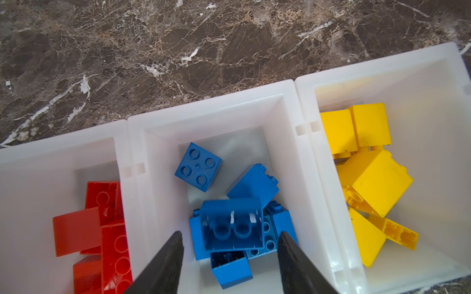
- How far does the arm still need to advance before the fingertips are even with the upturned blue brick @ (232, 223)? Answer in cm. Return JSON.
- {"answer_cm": 2.8}
